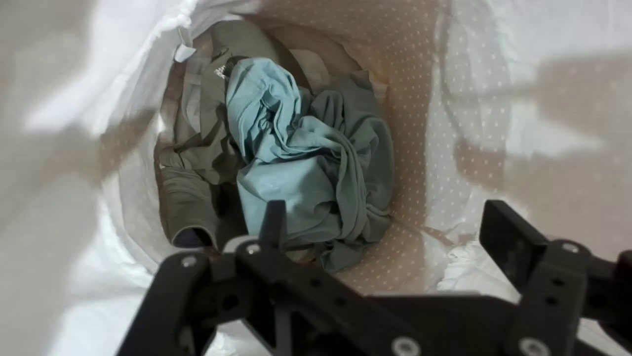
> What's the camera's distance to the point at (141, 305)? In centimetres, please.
roughly 9.0 cm
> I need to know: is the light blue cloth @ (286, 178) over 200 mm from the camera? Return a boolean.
true
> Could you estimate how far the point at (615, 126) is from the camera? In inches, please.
roughly 9.1 in
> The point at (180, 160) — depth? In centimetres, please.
roughly 44.9 cm
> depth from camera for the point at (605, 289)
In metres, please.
roughly 0.112 m
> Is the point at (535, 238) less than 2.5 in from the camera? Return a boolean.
false
